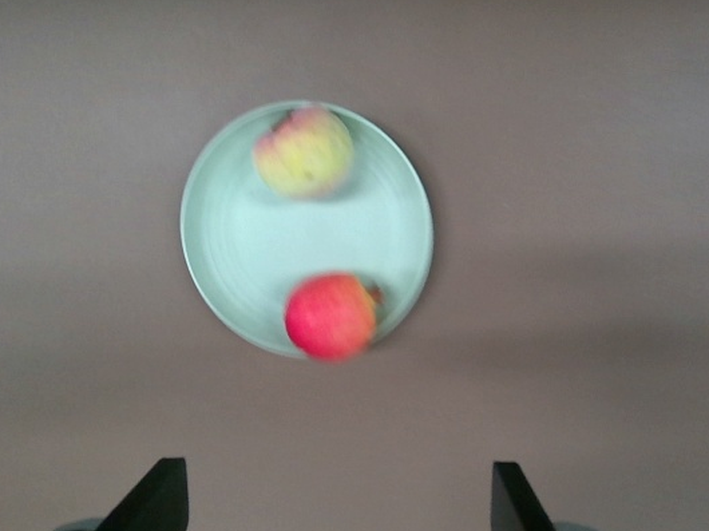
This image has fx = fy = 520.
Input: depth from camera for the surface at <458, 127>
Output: ~46.2 centimeters.
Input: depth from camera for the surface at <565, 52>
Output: ~44.1 centimeters.
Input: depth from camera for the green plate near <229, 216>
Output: ~49.4 centimeters.
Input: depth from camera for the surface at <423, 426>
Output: ~51.0 centimeters.
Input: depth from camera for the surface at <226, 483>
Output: ~54.6 centimeters.
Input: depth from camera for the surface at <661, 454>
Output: ~48.5 centimeters.
